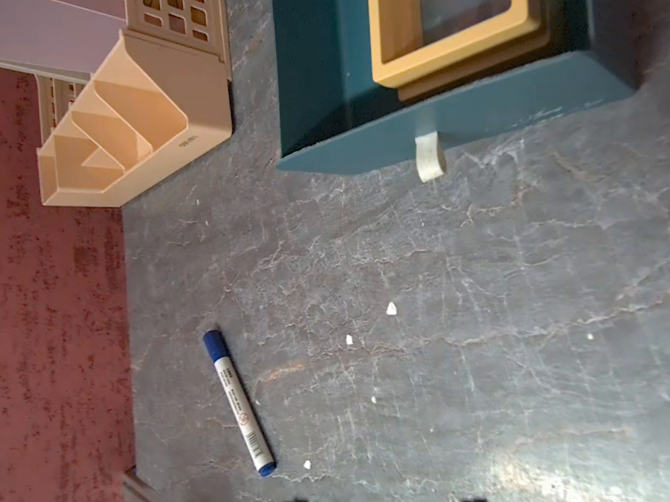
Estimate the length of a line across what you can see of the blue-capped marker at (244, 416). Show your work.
Physical span ≈ 14.3 cm
Edge pixels: (209, 331), (269, 474)
Span in the image = √((269 - 209)² + (474 - 331)²) = 155 px
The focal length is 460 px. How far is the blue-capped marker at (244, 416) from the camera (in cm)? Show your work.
Depth = focal length · physical span / span in the image = 460 · 14.3 / 155 = 42.4 cm
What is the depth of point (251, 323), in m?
0.427
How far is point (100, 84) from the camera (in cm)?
42.1
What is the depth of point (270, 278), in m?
0.401
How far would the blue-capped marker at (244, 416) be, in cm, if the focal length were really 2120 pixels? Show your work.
Depth = focal length · physical span / span in the image = 2120 · 14.3 / 155 = 195.6 cm
